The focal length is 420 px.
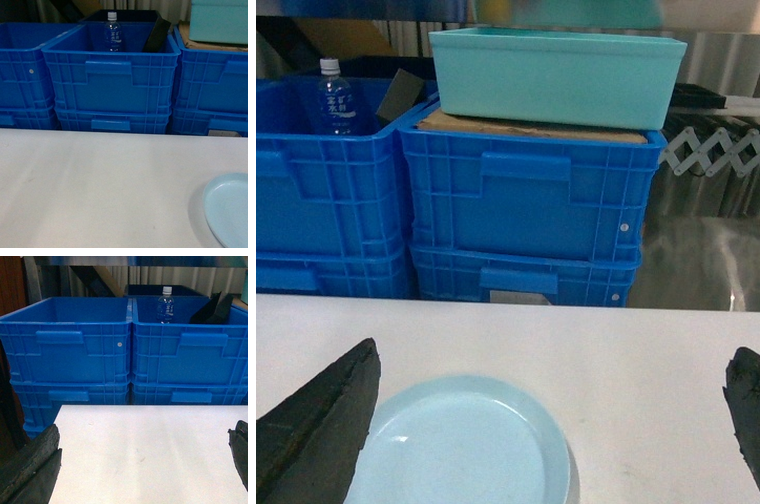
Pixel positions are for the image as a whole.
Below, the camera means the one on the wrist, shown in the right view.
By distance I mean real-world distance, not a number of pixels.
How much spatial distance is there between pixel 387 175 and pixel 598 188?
0.831 feet

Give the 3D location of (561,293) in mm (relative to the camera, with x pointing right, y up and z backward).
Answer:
(74, -58, -580)

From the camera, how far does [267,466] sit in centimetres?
6.3

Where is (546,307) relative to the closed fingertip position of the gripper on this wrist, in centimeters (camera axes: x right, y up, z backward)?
(3.9, -4.7, -44.6)

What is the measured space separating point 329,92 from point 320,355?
0.499 meters

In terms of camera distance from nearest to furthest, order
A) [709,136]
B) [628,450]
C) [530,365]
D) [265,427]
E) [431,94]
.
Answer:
1. [265,427]
2. [628,450]
3. [530,365]
4. [431,94]
5. [709,136]

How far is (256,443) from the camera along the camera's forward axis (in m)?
0.067

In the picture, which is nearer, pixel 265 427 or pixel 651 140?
pixel 265 427

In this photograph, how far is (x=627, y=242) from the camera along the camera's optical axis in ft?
1.779

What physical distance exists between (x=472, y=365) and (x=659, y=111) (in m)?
0.375

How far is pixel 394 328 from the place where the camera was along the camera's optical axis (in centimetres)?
50.3

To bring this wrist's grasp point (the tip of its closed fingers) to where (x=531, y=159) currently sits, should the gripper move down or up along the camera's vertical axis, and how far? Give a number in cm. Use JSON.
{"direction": "up", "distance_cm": 13.1}

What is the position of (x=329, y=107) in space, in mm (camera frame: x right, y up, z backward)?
(-318, 257, -758)

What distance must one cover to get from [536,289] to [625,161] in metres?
0.199

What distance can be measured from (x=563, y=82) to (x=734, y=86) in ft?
5.702

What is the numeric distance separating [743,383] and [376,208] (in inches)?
18.79

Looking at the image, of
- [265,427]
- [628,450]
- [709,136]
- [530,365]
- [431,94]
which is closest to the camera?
[265,427]

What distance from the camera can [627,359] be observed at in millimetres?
464

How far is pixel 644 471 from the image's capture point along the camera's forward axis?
344mm

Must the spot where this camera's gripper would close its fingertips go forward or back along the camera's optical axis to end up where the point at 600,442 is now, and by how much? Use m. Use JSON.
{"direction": "forward", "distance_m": 0.267}

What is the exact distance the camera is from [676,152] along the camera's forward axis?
135.5 cm

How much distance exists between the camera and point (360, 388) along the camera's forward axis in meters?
0.087

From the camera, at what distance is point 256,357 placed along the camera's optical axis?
458 mm

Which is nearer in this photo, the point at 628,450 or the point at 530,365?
the point at 628,450

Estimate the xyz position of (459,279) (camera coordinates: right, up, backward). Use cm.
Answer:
(-6.6, -3.9, -58.7)

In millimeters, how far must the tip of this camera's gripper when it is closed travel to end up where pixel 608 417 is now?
332
